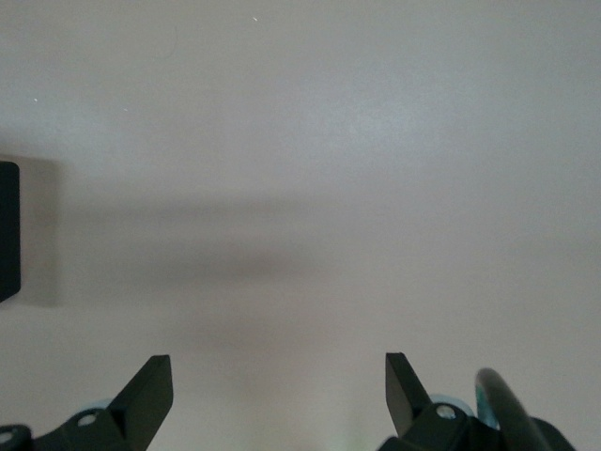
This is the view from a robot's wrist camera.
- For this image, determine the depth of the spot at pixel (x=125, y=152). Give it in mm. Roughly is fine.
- roughly 570 mm
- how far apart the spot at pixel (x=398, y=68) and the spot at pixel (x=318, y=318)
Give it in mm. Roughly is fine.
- roughly 413 mm
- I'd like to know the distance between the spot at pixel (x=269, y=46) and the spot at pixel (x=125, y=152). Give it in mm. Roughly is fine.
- roughly 278 mm
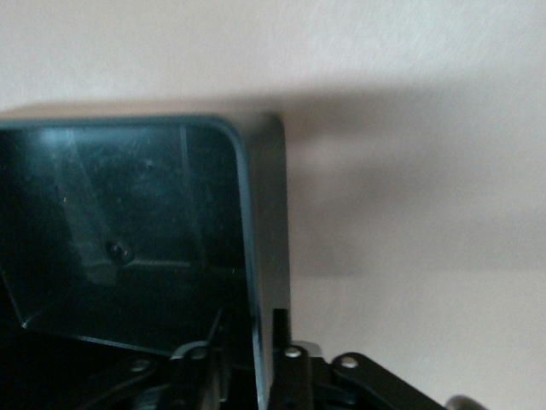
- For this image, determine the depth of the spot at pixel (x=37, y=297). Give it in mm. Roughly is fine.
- roughly 308 mm
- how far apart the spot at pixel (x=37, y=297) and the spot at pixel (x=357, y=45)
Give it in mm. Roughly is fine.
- roughly 345 mm
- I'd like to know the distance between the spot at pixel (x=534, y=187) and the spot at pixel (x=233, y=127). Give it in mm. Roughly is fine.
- roughly 175 mm
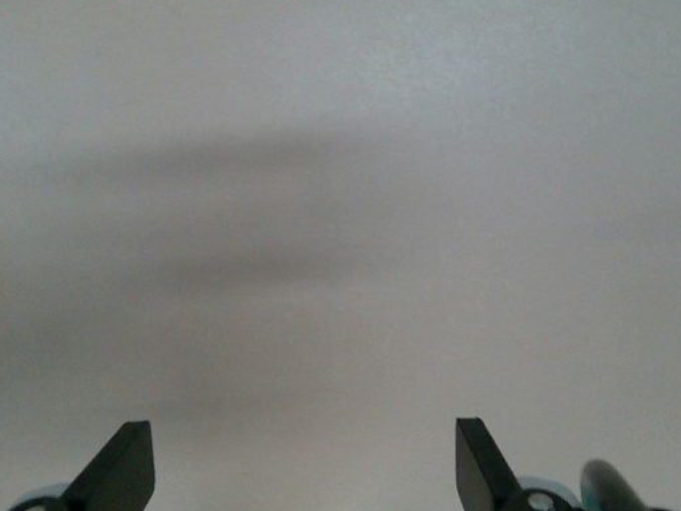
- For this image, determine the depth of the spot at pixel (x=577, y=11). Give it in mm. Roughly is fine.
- roughly 422 mm
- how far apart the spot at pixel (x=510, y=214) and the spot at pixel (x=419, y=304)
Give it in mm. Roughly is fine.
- roughly 119 mm
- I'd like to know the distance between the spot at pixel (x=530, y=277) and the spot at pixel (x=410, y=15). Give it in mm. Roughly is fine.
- roughly 262 mm
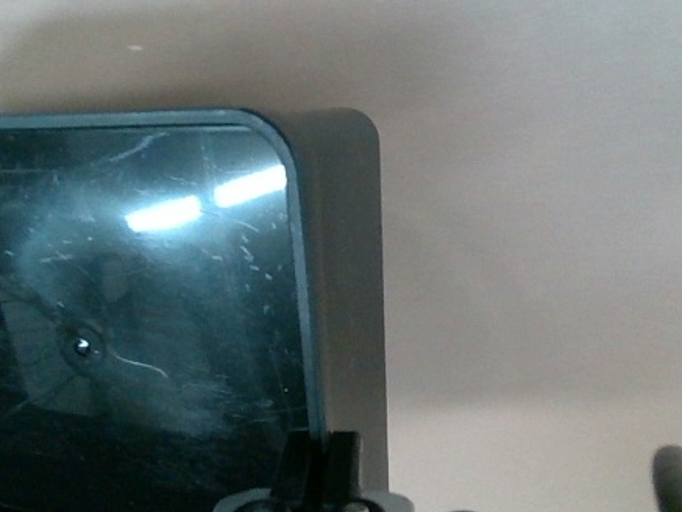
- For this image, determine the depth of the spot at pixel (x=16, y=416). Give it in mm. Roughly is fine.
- roughly 347 mm
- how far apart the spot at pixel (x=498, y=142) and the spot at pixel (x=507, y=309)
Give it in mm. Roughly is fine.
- roughly 106 mm
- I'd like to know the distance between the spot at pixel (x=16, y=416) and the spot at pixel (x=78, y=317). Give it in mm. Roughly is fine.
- roughly 84 mm
